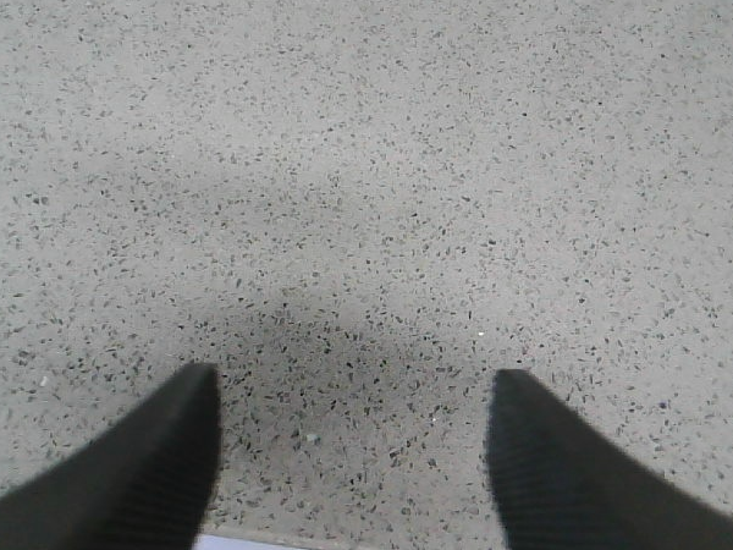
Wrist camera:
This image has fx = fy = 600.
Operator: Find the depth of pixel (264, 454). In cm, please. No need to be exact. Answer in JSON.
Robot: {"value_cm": 23}
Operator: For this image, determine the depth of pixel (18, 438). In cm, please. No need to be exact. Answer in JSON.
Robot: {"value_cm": 22}
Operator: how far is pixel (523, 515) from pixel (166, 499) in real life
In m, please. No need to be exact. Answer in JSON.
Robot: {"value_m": 0.06}
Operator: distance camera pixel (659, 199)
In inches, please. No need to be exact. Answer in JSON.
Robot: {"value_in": 11}
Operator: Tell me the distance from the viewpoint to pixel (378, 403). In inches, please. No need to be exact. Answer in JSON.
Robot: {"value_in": 9}
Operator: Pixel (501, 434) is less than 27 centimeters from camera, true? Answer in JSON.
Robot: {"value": true}
